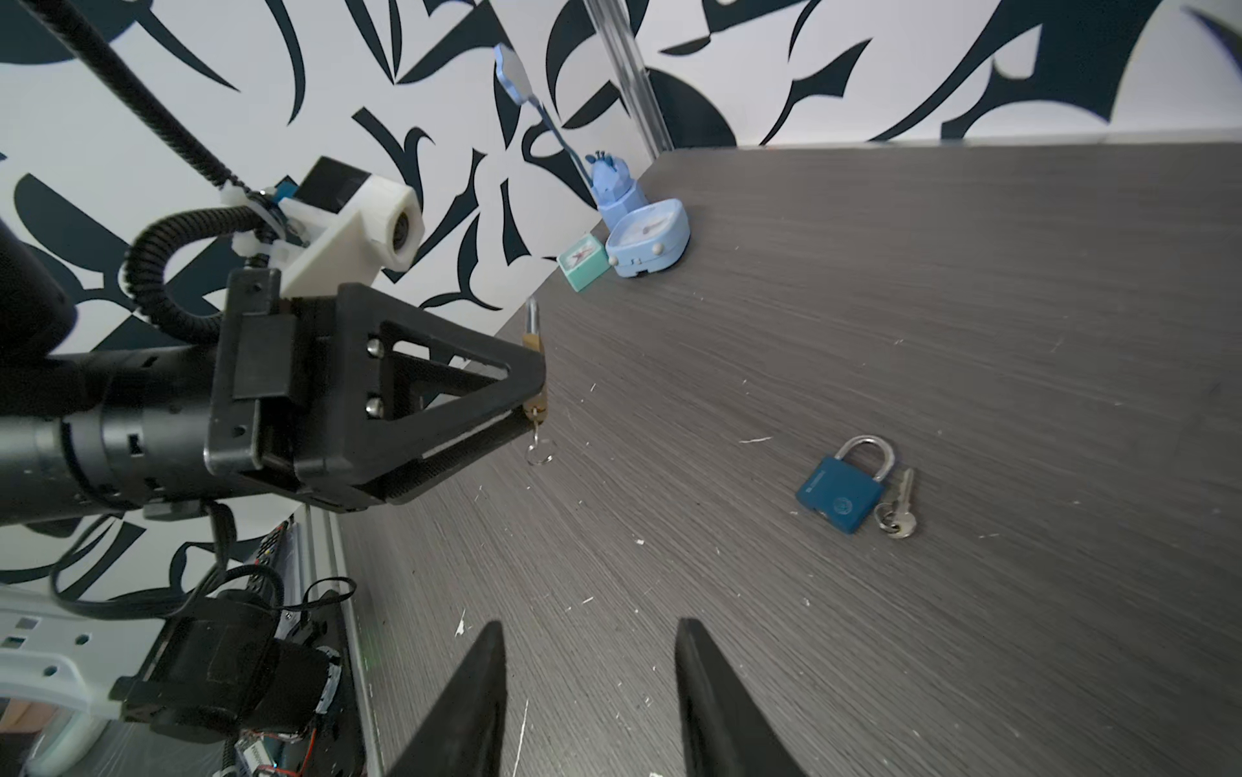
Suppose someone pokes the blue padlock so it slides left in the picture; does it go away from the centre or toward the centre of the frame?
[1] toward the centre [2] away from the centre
[1]
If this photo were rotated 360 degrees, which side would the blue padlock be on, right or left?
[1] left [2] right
[2]
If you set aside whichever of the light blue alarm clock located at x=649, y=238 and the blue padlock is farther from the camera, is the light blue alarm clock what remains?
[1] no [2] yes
[1]
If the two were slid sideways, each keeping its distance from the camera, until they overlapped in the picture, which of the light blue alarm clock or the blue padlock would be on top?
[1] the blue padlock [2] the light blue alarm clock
[1]
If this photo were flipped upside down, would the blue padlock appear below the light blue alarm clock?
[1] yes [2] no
[2]
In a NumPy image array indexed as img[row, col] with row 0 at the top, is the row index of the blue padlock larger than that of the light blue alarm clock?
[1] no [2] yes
[2]
